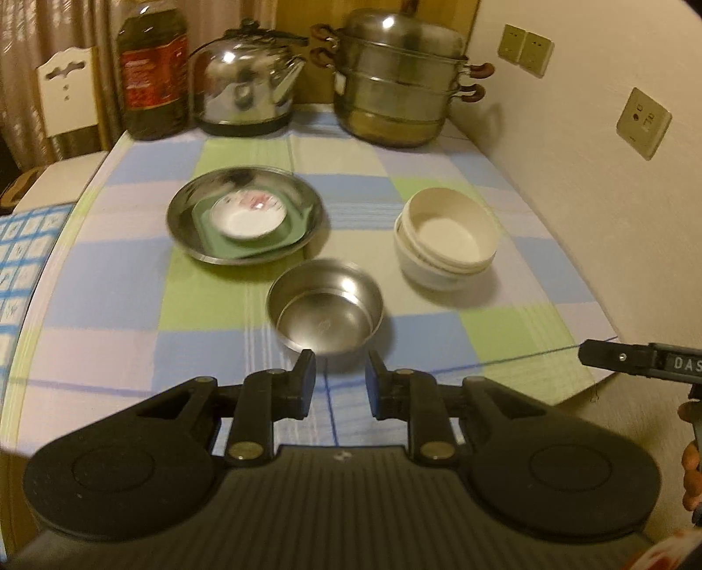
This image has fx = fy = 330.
Under 600mm from the camera, the steel bowl @ column 325, row 307? (yes/no)
yes

Under 500mm from the camera, the steel plate @ column 184, row 228? (yes/no)
yes

Under 800mm from the camera, the checkered table @ column 110, row 307? (yes/no)
yes

Under 1000mm from the camera, the small white saucer @ column 248, row 216? (yes/no)
yes

